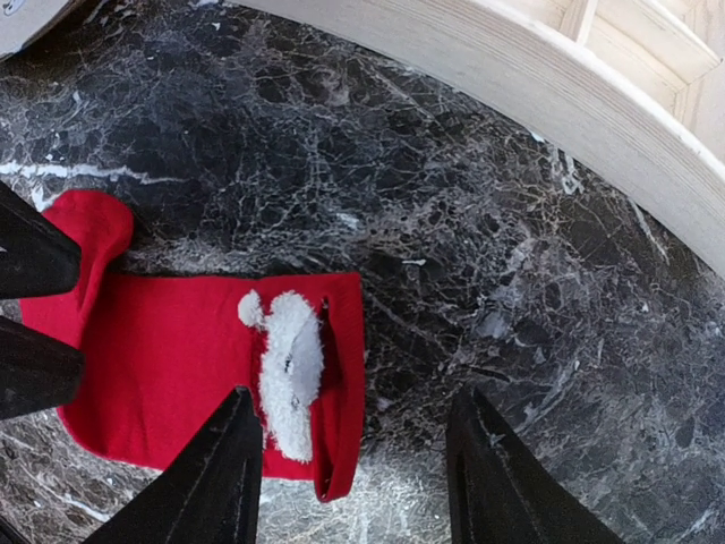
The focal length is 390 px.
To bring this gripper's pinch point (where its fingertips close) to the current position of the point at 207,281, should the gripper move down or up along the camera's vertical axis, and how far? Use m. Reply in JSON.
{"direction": "up", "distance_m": 0.027}

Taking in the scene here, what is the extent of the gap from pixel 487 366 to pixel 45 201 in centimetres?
21.6

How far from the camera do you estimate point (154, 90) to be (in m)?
0.149

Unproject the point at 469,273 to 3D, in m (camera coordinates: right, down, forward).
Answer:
(0.045, 0.000, 0.143)

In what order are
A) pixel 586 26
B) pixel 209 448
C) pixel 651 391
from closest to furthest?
1. pixel 209 448
2. pixel 586 26
3. pixel 651 391

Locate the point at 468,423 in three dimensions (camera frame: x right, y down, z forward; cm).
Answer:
(2.2, 2.9, 6.8)

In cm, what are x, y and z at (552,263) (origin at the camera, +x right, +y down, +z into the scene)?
(8.1, -0.4, 14.3)

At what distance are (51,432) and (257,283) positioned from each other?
0.462 ft

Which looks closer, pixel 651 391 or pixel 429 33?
pixel 429 33

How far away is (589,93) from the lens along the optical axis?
0.335ft

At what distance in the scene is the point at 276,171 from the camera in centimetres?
14.6

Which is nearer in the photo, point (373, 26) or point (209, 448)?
point (209, 448)

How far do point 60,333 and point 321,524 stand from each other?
130mm

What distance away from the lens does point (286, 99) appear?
148mm

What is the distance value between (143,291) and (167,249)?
0.020 metres

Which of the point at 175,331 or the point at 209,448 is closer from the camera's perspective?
the point at 209,448

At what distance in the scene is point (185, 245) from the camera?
14.6 cm

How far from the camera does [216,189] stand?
147 mm

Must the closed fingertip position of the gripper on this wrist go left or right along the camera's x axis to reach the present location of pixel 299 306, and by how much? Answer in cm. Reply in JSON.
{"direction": "left", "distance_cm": 1.9}

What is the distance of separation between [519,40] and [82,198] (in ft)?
0.585

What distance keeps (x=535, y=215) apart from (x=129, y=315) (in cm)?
16.7

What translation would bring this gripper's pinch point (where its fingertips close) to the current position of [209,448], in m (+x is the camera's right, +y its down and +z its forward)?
(-0.024, -0.001, -0.024)

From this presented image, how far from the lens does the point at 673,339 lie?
0.140 meters

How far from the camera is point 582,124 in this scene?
0.120 m

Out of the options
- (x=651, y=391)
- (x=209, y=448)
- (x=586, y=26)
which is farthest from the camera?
(x=651, y=391)

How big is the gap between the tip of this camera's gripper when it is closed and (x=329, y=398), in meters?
0.042

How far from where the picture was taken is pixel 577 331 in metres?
0.142
